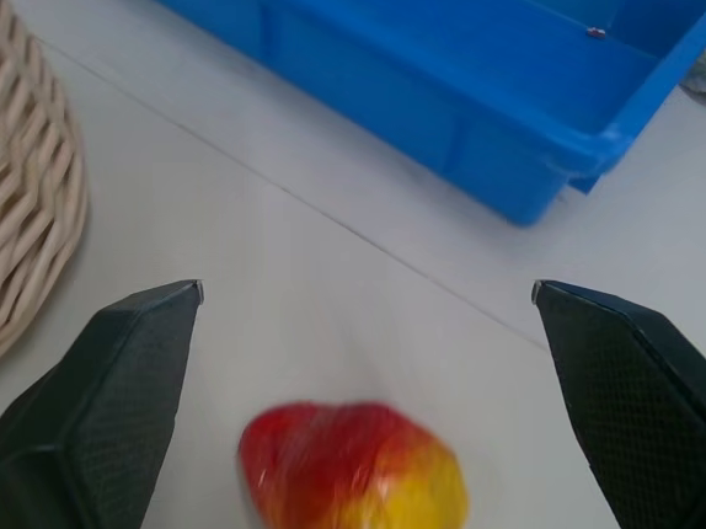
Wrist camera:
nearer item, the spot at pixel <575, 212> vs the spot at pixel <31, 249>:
the spot at pixel <31, 249>
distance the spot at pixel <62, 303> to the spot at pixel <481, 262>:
7.2 inches
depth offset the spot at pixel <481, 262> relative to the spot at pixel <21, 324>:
3.2 inches
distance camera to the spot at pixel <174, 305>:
3.4 inches
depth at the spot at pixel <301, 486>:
5.1 inches
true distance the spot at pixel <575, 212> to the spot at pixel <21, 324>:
10.0 inches
